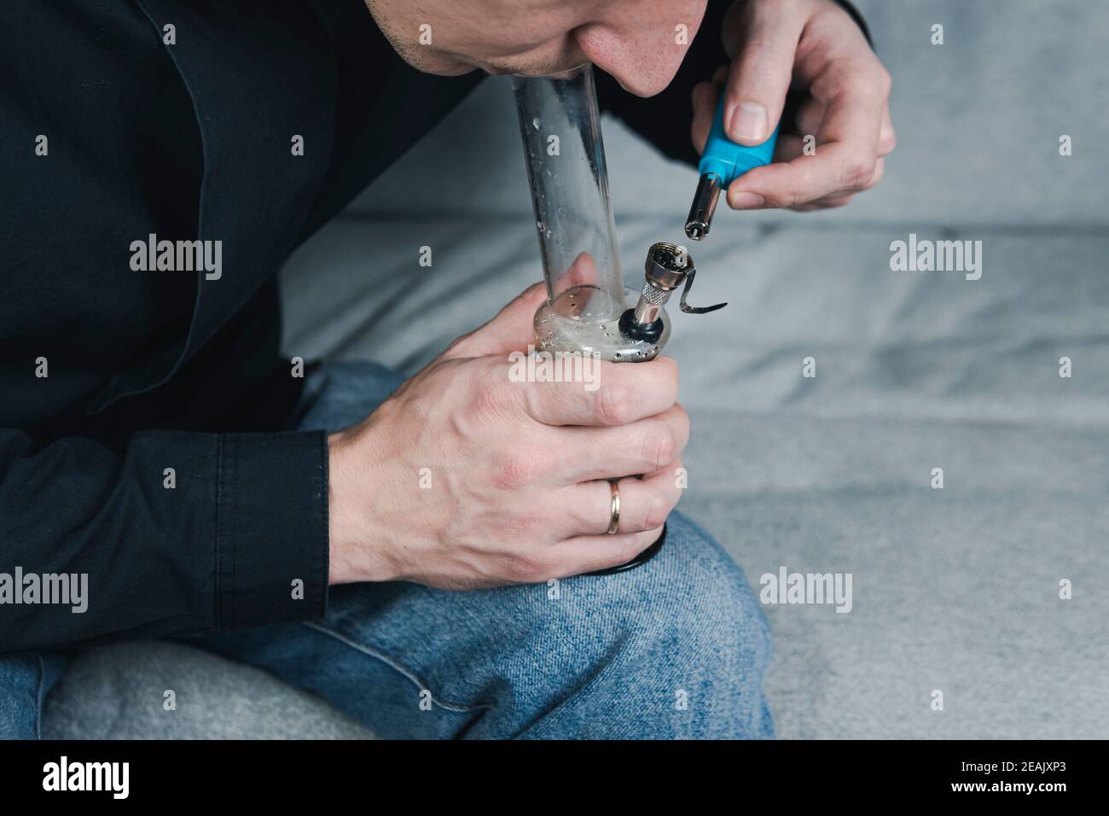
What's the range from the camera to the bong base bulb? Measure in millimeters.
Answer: 795 millimetres
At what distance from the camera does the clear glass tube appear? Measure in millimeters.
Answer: 814 millimetres
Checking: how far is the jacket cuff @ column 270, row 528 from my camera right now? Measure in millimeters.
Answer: 798 millimetres
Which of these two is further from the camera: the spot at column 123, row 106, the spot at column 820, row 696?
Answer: the spot at column 820, row 696
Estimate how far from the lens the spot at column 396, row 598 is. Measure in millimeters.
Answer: 897 millimetres
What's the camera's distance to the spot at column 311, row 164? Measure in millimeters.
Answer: 871 millimetres
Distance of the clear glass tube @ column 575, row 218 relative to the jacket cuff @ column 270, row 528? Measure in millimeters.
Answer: 216 millimetres
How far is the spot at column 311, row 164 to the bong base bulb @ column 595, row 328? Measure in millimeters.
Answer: 192 millimetres
